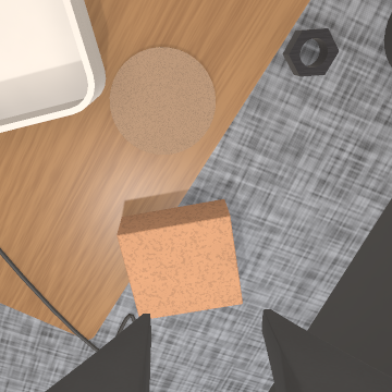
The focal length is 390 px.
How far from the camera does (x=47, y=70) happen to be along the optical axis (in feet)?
1.158

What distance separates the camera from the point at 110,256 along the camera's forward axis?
43.4 centimetres

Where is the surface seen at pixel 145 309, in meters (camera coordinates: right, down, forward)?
(-0.054, 0.120, 0.410)

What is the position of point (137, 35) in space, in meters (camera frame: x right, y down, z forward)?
(-0.053, -0.145, 0.350)

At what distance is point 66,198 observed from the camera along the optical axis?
404mm

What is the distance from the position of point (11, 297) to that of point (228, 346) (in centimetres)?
27.0

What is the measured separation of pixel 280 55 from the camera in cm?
36.6

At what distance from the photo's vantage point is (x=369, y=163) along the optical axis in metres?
0.412

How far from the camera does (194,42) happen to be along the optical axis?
356 millimetres

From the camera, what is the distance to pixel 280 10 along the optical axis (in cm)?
35.1

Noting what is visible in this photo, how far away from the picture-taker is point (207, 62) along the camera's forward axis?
36.3cm

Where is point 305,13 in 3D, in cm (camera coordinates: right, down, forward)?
(9.7, -16.3, 35.4)

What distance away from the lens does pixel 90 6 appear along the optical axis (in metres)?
0.338

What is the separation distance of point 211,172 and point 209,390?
30.4cm
